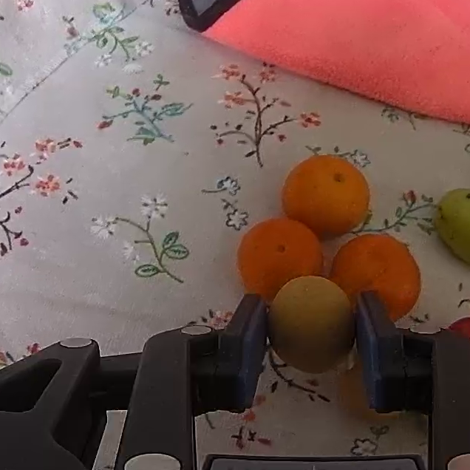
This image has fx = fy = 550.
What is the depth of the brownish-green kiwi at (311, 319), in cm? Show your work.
Real span ≈ 2.5 cm
Edges: (311, 276), (311, 372)
Span in pixels = 372 - 276 = 96 px
Depth = focal length × real span / span in pixels = 550 × 2.5 / 96 = 14.3 cm
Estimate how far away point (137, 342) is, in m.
0.178
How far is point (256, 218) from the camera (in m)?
0.219
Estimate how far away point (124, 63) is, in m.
0.256
